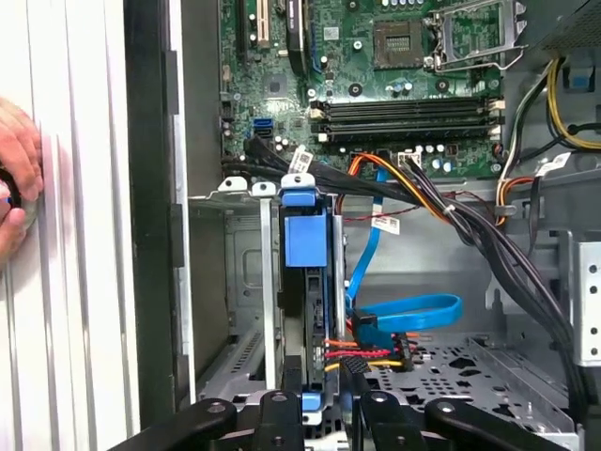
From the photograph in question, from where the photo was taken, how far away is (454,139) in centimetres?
31.9

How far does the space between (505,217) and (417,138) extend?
96 millimetres

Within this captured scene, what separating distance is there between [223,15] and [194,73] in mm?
112

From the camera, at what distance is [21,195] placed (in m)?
0.35

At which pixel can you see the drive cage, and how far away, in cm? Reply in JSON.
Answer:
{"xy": [230, 282], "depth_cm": 35.2}

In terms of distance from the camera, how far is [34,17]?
369mm

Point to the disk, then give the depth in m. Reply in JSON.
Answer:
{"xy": [305, 282], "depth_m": 0.198}

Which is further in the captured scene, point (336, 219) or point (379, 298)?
point (379, 298)

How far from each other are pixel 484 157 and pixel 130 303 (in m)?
0.36

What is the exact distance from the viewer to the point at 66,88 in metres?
0.37

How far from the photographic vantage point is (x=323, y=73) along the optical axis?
330mm

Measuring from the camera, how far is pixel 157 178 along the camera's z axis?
181mm

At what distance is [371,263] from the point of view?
1.142ft

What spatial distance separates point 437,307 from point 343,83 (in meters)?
0.21

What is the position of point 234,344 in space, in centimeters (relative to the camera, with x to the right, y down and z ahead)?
(-6.0, 10.8, 35.0)

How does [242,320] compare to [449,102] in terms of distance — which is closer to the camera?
[449,102]

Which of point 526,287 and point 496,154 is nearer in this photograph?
point 526,287

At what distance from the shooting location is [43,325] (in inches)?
14.74

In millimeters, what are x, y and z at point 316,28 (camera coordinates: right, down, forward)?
(17, -179, 330)
